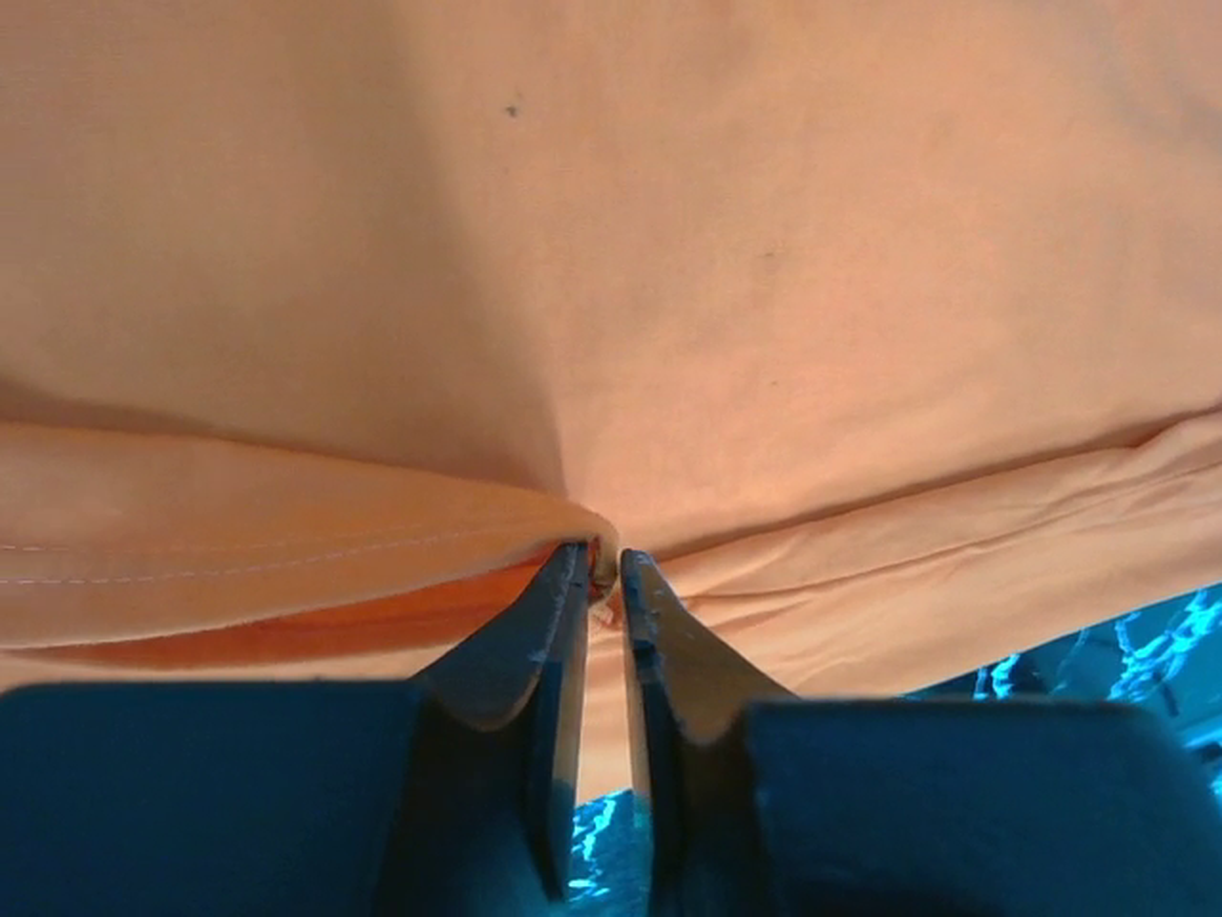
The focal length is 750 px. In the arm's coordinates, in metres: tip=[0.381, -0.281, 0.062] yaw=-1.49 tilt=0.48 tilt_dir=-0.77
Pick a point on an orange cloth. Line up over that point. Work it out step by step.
Orange cloth: at (821, 291)
Spot straight below the gripper: (540, 455)
Error right in the image ≈ 0.075 m
Error up in the image ≈ 0.034 m
Image right, in the arm's axes = (cos(yaw), sin(yaw)) = (cos(-1.49), sin(-1.49)) = (0.081, -0.997)
Image up, in the arm's axes = (-sin(yaw), cos(yaw)) = (0.997, 0.081)
Move = error right × image right + error up × image up = 0.075 × (0.081, -0.997) + 0.034 × (0.997, 0.081) = (0.040, -0.072) m
Goal = tip + move = (0.381, -0.281) + (0.040, -0.072) = (0.421, -0.353) m
Length of the move = √(0.040² + (-0.072)²) = 0.082 m
Lined up before moving (within 0.02 m)? 0.082 ≥ 0.02, so no
